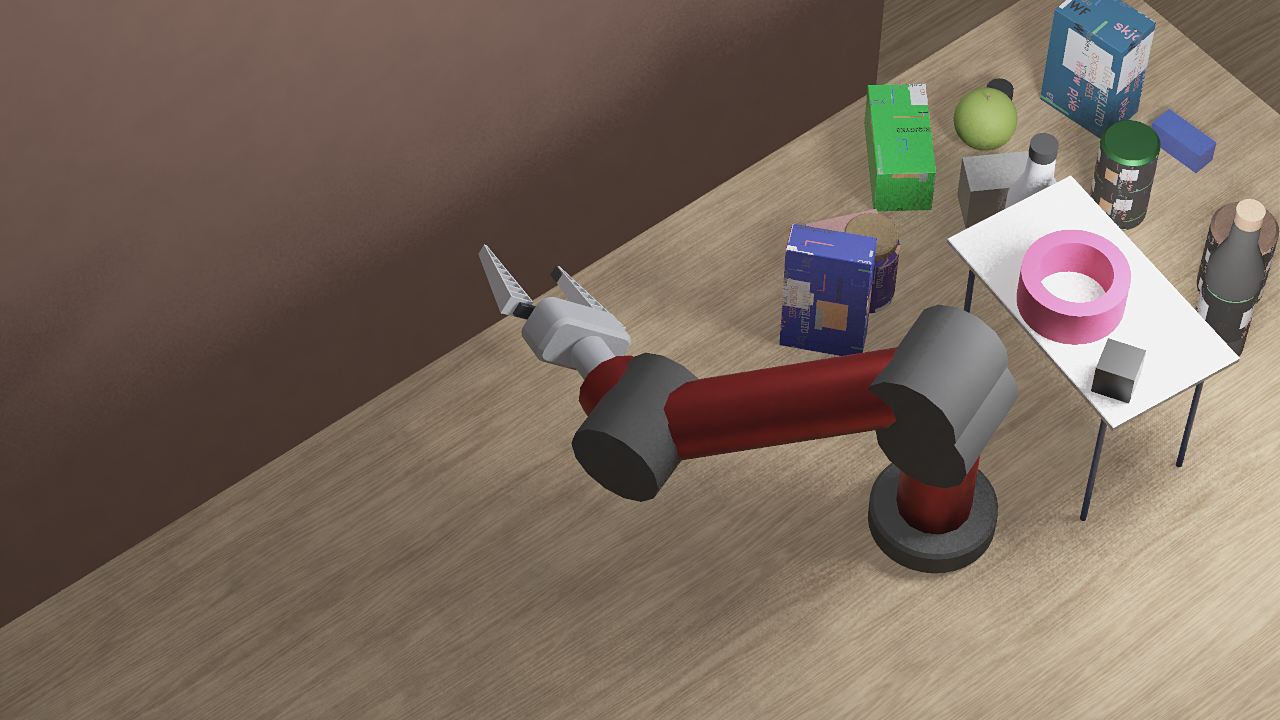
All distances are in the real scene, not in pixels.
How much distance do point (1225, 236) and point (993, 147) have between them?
31.4 cm

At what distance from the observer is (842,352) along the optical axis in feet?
10.874

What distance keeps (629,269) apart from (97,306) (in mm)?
614

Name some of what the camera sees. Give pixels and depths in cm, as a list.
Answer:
- box (1097, 62): 341.9 cm

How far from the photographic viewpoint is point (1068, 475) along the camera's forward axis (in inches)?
127.14

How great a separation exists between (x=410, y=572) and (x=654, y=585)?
0.254 metres

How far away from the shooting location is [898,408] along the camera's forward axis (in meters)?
2.973

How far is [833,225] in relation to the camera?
11.149ft

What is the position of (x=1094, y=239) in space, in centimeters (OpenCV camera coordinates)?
(46.1, -12.2, 308.3)

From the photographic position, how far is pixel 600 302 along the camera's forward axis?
3.364 m

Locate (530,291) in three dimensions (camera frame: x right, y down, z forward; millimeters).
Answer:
(-146, -92, 4063)

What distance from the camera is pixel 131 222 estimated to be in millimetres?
3408

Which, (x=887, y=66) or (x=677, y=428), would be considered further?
(x=887, y=66)

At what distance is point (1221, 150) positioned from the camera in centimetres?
349.4

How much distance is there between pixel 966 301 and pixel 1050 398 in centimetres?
16.7

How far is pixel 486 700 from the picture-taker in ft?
10.063

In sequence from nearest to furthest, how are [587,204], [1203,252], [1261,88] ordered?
1. [1203,252]
2. [587,204]
3. [1261,88]

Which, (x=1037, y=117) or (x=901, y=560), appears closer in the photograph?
(x=901, y=560)
